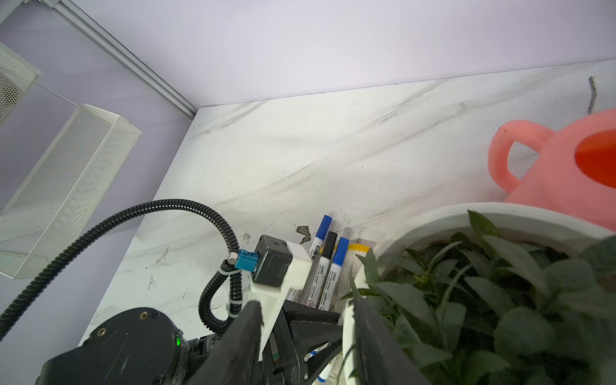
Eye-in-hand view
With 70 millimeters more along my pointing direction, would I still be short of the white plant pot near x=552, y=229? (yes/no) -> No.
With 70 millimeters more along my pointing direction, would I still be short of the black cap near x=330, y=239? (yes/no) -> Yes.
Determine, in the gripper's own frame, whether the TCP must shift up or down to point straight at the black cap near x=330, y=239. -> Down.
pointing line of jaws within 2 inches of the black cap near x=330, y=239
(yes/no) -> No.
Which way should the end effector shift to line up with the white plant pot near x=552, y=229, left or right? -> Right.
